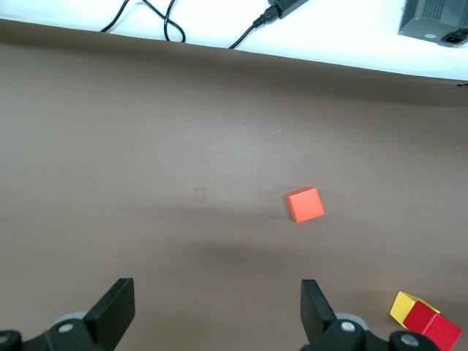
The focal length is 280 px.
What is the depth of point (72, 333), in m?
0.100
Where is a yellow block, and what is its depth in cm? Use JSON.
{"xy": [405, 301], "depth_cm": 51.2}
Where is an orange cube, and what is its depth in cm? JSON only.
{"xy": [304, 202], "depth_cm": 48.6}
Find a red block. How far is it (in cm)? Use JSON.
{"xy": [423, 321], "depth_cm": 45.5}
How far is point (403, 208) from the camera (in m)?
0.531
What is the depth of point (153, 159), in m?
0.537
